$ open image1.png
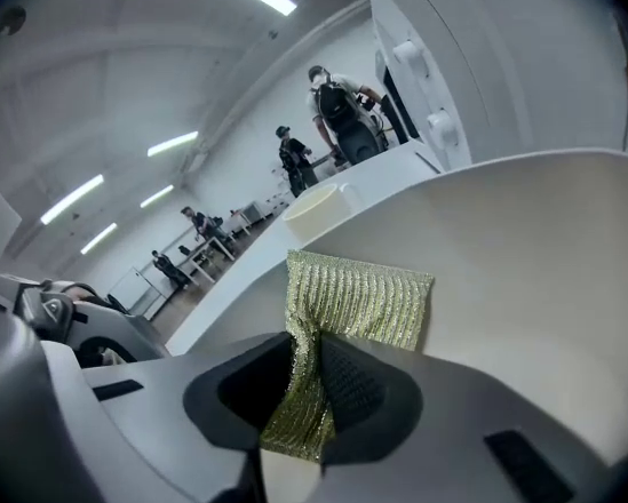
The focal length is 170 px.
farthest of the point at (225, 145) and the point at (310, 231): point at (225, 145)
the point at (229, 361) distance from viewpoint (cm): 6
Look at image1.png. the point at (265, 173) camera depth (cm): 412
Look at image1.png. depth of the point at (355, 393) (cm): 7
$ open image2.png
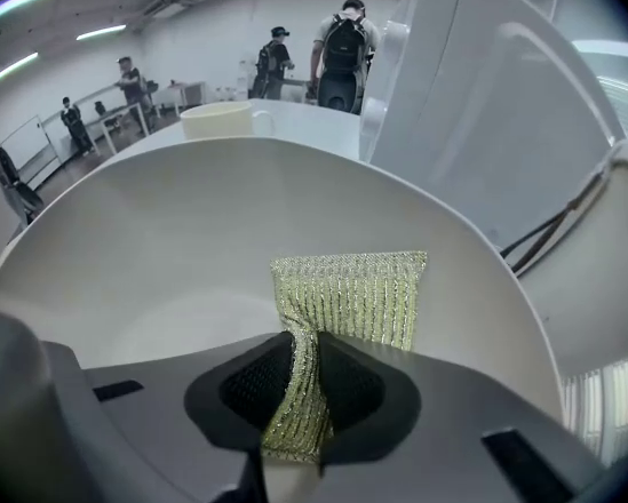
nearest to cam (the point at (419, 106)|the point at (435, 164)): point at (419, 106)
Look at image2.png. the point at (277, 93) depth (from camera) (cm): 202
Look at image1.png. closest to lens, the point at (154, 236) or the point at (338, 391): point at (338, 391)
